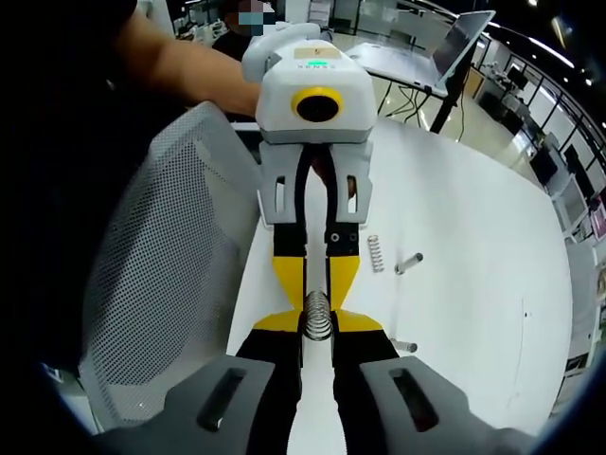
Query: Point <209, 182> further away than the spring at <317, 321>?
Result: Yes
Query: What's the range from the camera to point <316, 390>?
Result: Around 0.184m
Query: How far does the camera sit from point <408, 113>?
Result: Around 0.752m
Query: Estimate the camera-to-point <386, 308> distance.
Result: Around 0.237m
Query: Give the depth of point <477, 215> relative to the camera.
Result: Around 0.318m
